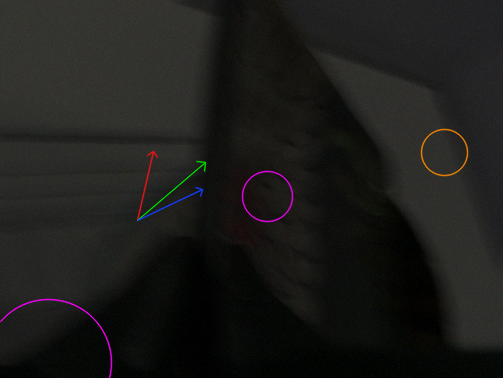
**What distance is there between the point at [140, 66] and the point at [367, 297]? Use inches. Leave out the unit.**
15.4

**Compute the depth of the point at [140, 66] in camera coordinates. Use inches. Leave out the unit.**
22.3

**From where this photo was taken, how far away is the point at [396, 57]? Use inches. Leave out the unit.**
36.3

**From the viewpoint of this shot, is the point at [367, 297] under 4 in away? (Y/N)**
N

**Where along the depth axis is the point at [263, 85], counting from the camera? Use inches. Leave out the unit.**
7.0

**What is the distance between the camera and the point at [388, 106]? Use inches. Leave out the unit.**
33.6

